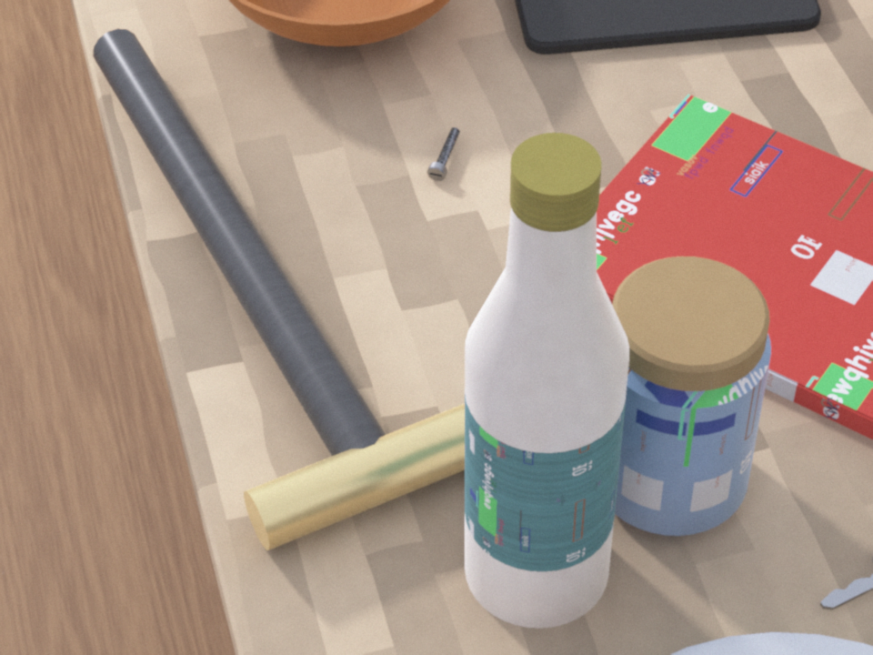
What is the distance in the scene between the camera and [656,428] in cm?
77.8

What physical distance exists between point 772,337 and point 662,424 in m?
0.137

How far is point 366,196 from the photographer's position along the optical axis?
97.2 cm

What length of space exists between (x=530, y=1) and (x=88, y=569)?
806 mm

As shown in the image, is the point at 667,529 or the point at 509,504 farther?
the point at 667,529

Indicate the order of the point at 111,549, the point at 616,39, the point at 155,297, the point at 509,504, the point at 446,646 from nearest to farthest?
the point at 509,504, the point at 446,646, the point at 155,297, the point at 616,39, the point at 111,549

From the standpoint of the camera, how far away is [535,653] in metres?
0.796

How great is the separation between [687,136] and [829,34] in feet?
0.411

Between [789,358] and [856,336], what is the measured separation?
0.112ft

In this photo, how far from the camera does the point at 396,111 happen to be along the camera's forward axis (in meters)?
1.013

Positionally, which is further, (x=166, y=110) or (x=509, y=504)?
(x=166, y=110)

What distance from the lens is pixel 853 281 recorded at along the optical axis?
0.913 m

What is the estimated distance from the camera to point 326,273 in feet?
3.076

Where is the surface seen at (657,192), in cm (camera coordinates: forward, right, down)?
(95.4, 10.6, -6.5)

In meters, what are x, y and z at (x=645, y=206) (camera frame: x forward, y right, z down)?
(0.948, 0.100, -0.058)

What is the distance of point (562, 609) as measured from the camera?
79.7 centimetres

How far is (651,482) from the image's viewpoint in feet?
2.636
